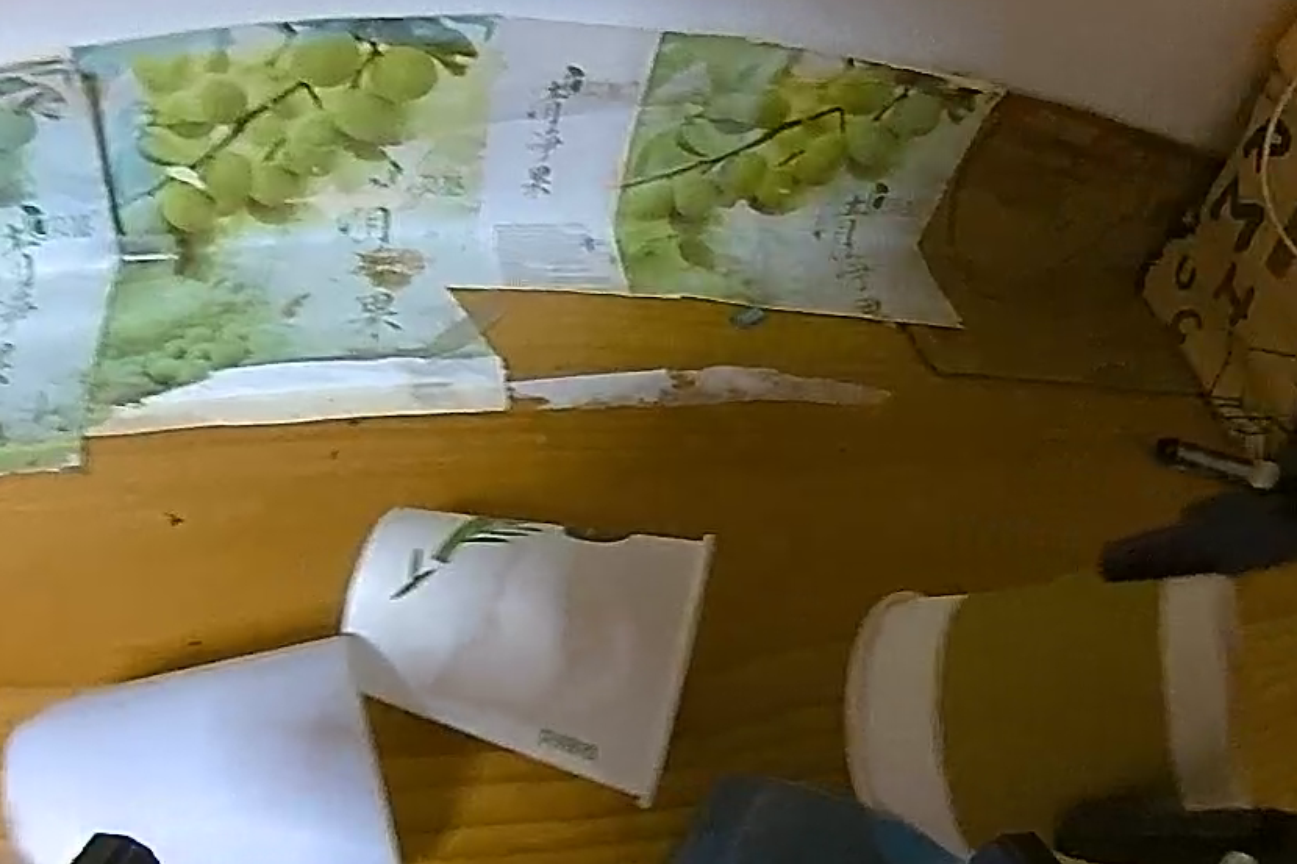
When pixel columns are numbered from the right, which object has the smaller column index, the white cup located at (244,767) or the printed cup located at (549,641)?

the printed cup

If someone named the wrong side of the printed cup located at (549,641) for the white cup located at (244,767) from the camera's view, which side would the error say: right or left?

right

